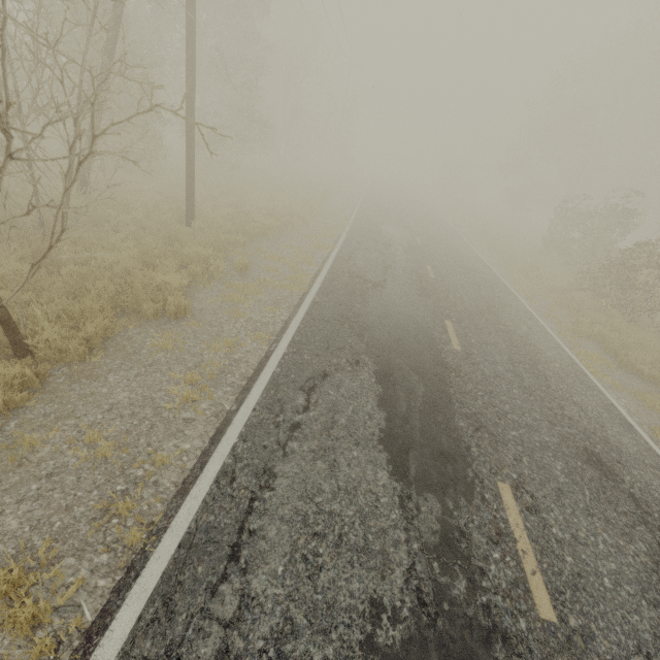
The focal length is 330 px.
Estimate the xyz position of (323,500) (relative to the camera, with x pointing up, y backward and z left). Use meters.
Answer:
(-1.91, -3.70, 0.08)

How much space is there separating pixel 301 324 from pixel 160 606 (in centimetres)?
506

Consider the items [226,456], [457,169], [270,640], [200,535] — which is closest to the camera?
[270,640]

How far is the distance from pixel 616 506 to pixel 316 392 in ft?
14.7

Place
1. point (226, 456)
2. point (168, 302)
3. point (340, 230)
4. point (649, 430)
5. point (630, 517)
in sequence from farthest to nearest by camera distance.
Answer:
point (340, 230) > point (649, 430) > point (168, 302) > point (630, 517) > point (226, 456)

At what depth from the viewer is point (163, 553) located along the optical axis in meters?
2.99

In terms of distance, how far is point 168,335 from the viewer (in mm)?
5871

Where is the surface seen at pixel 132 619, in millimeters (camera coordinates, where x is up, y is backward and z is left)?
(-2256, -2574, 1541)

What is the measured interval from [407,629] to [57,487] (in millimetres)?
3654

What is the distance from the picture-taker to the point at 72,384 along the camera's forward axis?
457 centimetres

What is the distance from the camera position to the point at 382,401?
535cm

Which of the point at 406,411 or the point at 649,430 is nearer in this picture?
the point at 406,411

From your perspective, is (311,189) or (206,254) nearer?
(206,254)

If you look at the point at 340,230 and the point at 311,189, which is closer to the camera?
the point at 340,230

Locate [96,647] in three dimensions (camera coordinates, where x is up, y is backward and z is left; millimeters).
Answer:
(-2322, -2416, 1710)

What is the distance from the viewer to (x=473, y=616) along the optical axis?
3.02 m

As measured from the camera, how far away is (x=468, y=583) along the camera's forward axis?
3.26m

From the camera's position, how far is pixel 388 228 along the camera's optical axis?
702 inches

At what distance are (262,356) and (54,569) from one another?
147 inches
